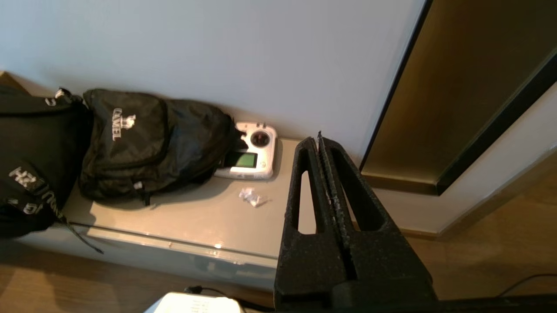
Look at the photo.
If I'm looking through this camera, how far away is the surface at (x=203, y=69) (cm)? 66.7
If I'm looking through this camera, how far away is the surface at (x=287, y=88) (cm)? 67.5
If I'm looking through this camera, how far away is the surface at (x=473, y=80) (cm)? 59.4
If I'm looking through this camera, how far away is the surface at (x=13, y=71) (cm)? 79.4
